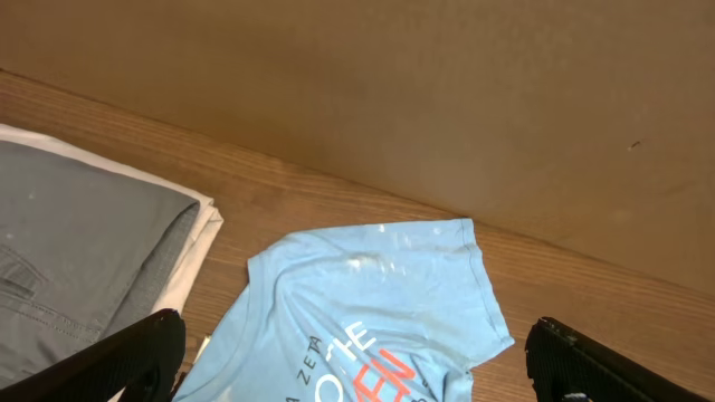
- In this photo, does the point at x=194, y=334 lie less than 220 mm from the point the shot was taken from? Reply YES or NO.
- NO.
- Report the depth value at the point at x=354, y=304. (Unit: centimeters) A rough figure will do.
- 45 cm.
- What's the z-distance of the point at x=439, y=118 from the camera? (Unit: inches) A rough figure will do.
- 15 in.
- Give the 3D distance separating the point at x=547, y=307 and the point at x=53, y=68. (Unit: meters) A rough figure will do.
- 0.73 m.
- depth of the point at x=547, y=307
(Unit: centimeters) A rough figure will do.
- 53 cm.
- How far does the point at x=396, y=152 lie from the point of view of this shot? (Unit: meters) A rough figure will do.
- 0.45 m.
